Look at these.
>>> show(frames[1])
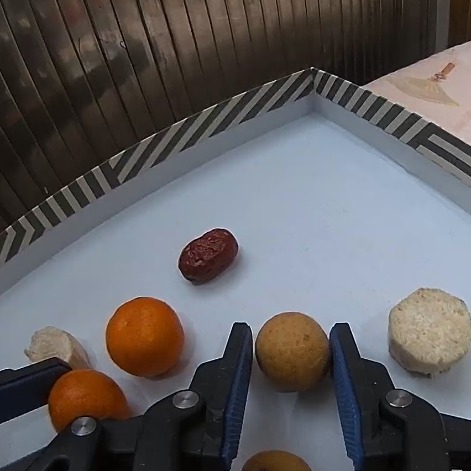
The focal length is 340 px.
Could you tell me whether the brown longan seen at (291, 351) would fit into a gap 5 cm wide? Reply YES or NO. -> YES
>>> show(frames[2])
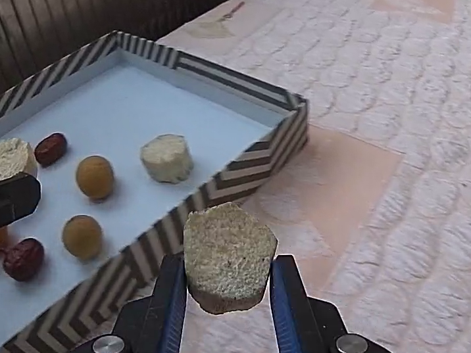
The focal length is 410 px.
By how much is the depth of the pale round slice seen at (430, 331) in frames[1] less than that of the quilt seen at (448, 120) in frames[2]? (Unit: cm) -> 16.5 cm
